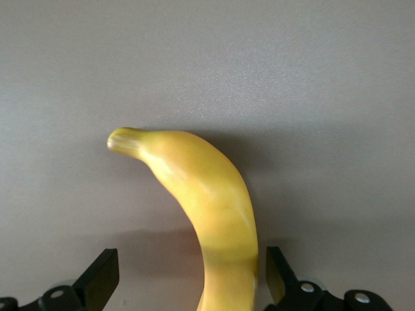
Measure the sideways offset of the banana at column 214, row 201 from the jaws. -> 13mm to the right.
